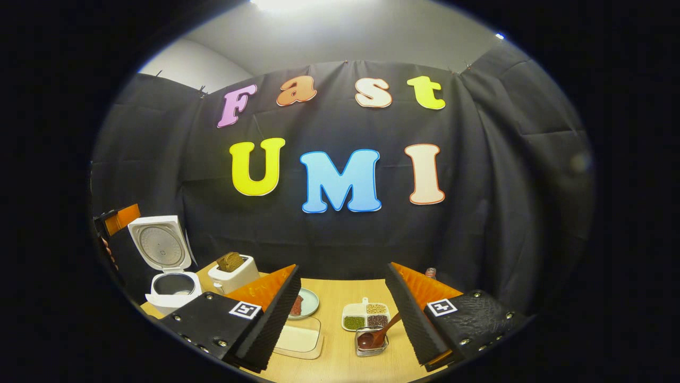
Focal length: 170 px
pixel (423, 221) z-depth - 0.726 meters
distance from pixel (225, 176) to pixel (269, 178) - 0.263 meters
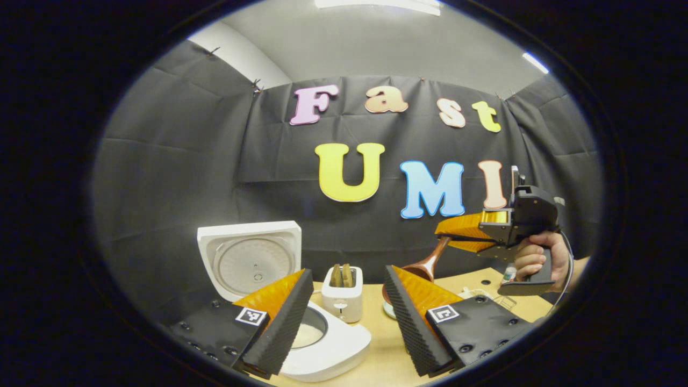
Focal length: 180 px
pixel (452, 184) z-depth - 0.762 meters
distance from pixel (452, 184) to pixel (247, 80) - 1.554 meters
